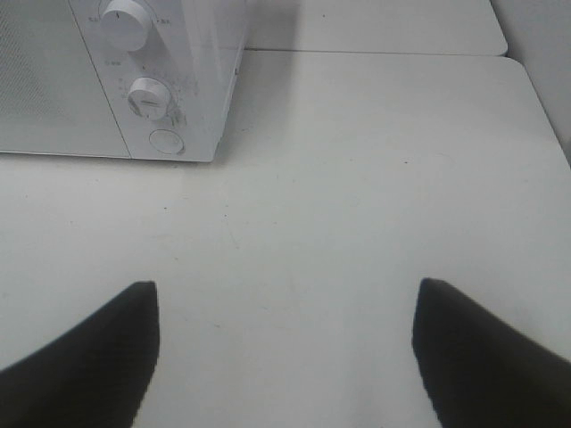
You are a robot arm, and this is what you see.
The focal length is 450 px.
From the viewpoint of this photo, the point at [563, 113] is 536 mm away.
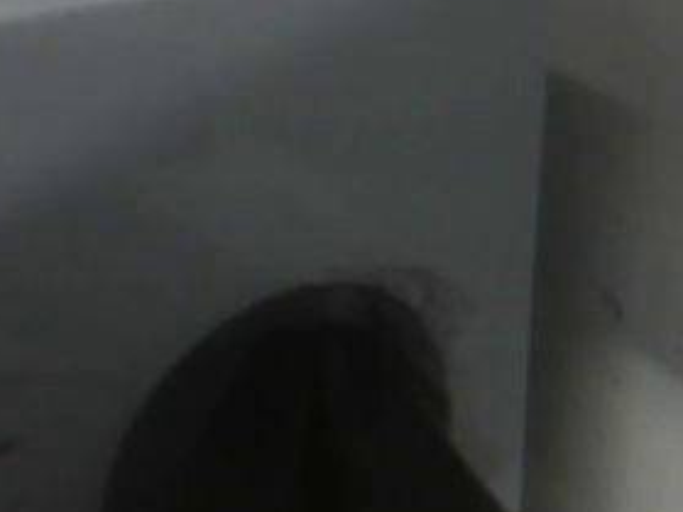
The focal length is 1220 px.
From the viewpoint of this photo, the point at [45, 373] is 93 mm away.
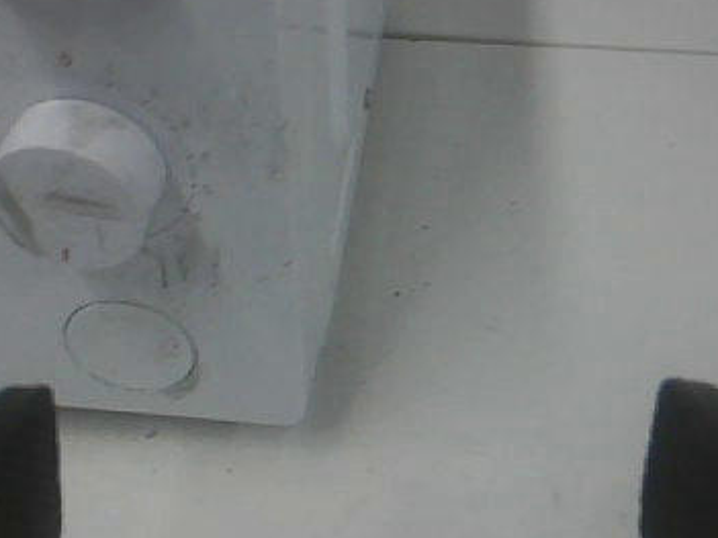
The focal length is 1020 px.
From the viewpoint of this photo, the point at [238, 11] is 202 mm away.
